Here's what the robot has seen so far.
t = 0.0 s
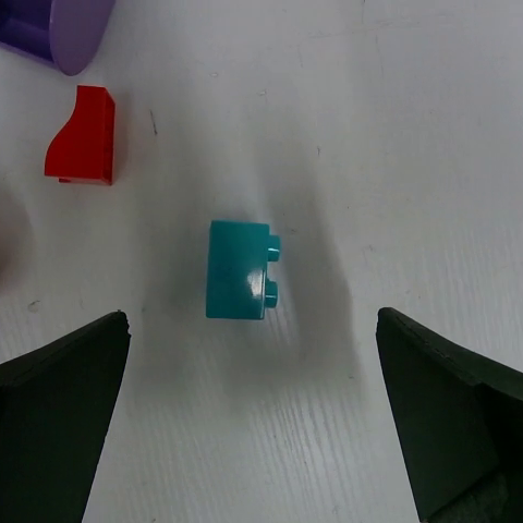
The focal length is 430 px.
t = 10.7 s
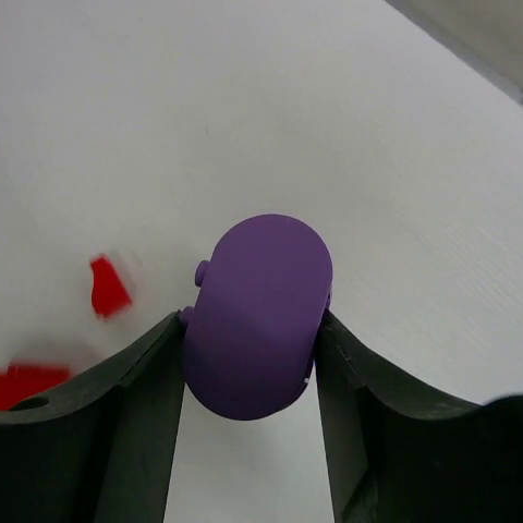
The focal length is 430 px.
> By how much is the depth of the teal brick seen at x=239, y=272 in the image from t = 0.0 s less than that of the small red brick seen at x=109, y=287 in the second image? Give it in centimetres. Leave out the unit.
10.1
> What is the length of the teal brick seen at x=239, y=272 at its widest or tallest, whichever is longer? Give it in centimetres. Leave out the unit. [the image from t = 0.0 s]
3.2
